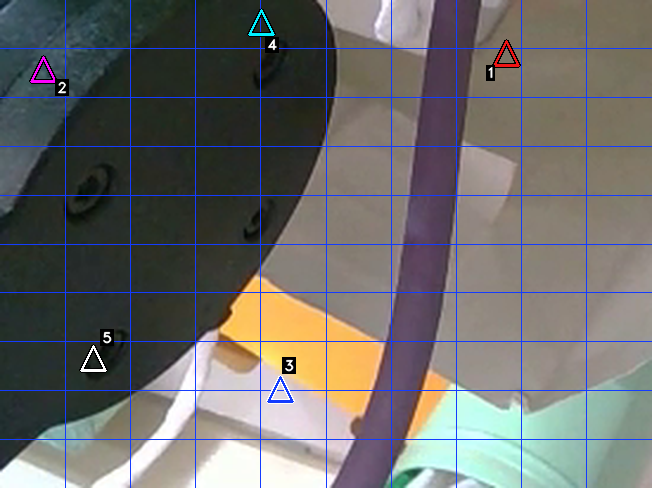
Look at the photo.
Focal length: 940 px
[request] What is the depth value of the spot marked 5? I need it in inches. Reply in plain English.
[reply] The distance between the lens and the spot marked 5 is 4.4 in.
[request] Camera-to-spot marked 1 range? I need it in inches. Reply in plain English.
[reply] The depth of the spot marked 1 is 9.0 in.
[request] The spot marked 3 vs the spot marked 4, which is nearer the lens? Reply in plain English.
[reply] Weighing the spot marked 3 against the spot marked 4 for camera distance, the nearer is the spot marked 4.
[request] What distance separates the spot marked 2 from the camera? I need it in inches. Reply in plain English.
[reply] The distance from the camera to the spot marked 2 is 3.4 in.
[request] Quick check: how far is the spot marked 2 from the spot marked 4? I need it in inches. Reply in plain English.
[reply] Measured in 3D, the distance from the spot marked 2 to the spot marked 4 is 1.1 in.
